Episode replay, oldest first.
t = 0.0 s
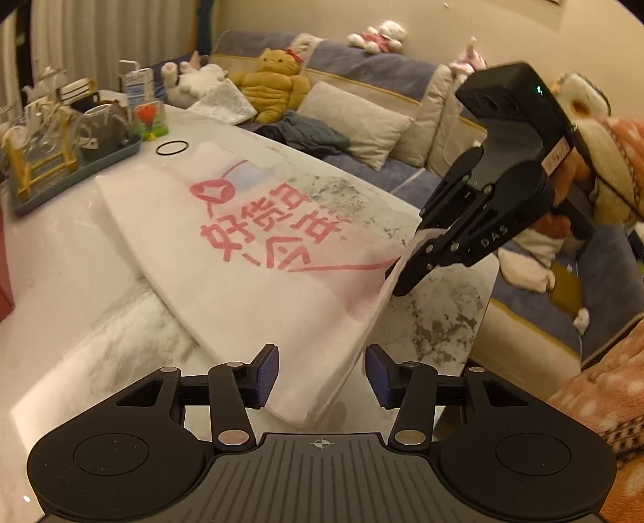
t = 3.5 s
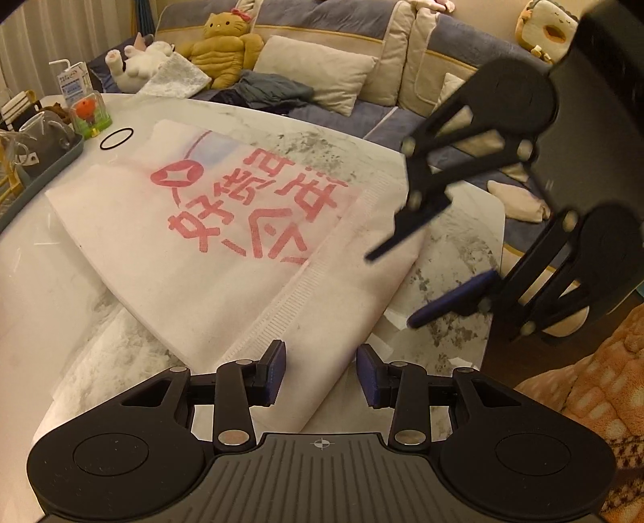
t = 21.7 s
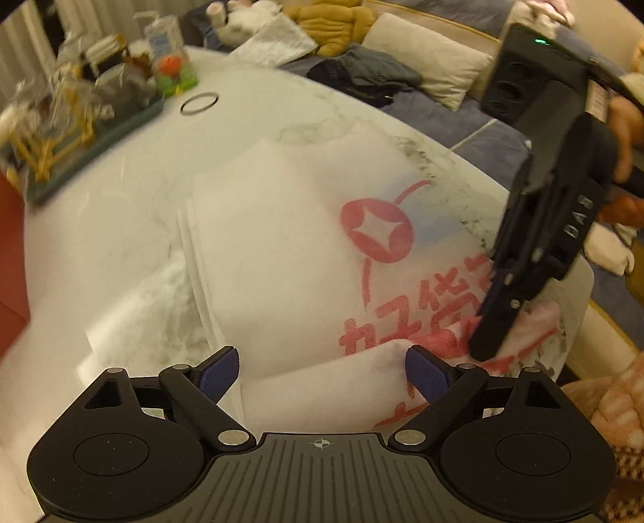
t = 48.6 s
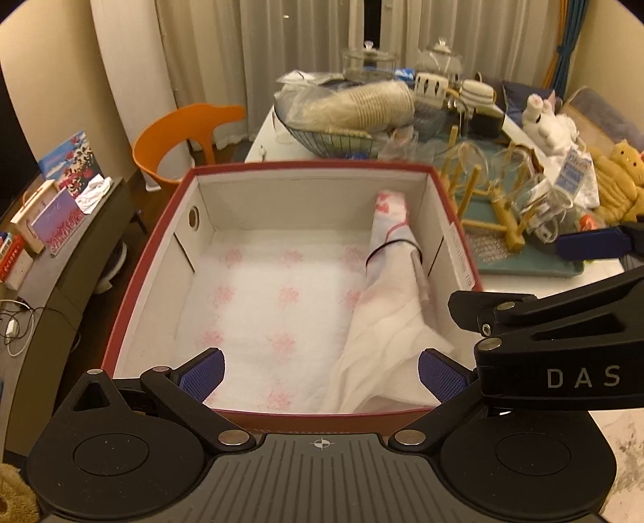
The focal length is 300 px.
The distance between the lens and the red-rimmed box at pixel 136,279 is 0.224 m.
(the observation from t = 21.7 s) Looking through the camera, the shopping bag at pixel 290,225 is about 0.207 m away.
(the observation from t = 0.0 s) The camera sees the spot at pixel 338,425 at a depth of 0.171 m.
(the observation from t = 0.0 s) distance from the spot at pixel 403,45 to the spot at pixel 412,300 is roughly 1.489 m
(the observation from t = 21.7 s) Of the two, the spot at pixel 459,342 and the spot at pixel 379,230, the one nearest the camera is the spot at pixel 459,342.
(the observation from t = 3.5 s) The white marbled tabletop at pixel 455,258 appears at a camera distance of 0.219 m.
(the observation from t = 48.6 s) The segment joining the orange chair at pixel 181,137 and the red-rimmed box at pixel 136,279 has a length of 0.769 m.
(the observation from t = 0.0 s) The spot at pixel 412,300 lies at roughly 0.254 m from the camera.
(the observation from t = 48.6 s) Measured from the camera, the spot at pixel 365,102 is 0.392 m away.
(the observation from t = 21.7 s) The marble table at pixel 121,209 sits 0.240 m from the camera.
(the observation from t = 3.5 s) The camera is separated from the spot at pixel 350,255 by 0.201 m.
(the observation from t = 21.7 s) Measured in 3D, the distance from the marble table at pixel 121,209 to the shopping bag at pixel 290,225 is 0.179 m.
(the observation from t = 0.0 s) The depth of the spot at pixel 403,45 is 1.109 m.
